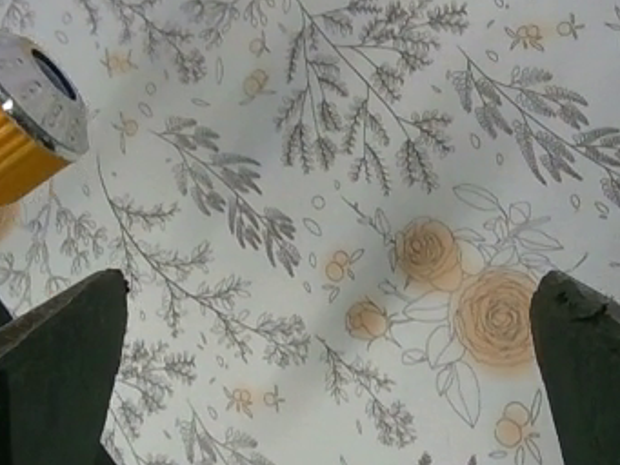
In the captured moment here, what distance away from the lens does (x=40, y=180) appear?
0.17 m

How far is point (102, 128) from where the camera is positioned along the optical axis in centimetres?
38.0

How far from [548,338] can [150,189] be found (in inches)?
10.26

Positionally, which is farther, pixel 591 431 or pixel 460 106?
pixel 460 106

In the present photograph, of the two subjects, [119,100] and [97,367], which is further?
[119,100]

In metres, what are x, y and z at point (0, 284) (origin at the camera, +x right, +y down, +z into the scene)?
(-0.170, 0.028, 0.398)

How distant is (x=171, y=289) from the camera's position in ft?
1.14

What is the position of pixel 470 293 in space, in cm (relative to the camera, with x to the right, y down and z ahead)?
(6.5, 2.4, 28.6)

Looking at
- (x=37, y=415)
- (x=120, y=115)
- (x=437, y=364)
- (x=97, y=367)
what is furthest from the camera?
(x=120, y=115)

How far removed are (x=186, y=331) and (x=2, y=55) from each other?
20.0 cm

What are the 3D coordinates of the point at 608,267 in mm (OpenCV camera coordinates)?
(113, 13, 265)

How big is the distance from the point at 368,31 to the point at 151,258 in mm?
152

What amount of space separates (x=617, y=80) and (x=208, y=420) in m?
0.23

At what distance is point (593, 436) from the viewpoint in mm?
115

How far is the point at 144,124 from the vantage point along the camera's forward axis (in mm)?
368

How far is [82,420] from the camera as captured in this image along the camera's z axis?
0.415 ft

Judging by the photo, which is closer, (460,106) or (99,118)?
(460,106)

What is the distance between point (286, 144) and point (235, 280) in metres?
0.07

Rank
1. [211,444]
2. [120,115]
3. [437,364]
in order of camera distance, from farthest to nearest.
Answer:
[120,115] → [211,444] → [437,364]

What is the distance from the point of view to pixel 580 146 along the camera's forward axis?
0.27 meters

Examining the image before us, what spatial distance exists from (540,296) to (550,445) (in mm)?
147

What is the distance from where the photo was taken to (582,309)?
4.72 inches

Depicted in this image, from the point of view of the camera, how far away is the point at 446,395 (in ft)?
0.94
